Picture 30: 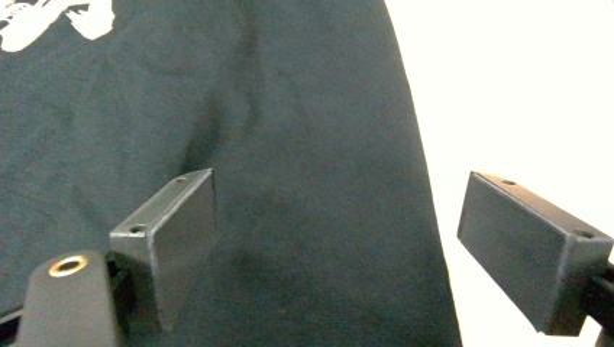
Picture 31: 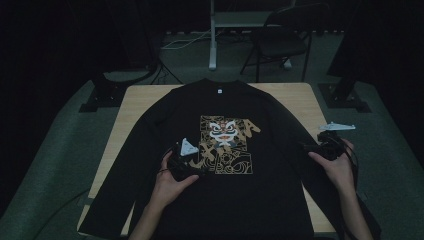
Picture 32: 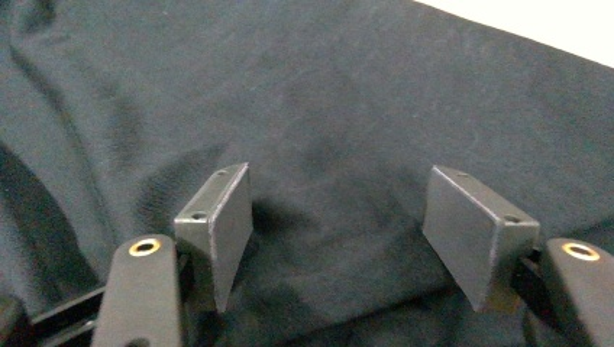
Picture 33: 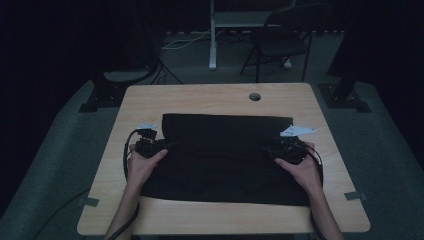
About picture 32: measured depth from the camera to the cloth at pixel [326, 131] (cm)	16.6
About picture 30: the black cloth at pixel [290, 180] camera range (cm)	12.3
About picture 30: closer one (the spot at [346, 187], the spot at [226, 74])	spot at [346, 187]
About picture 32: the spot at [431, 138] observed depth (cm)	16.2
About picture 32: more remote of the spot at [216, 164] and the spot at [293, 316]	spot at [216, 164]
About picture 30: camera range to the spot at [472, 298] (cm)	10.1
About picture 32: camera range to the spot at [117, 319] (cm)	4.8
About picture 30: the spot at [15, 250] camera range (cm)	11.2
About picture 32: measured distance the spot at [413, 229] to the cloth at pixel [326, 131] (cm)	7.0
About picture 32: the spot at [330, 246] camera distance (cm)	11.7
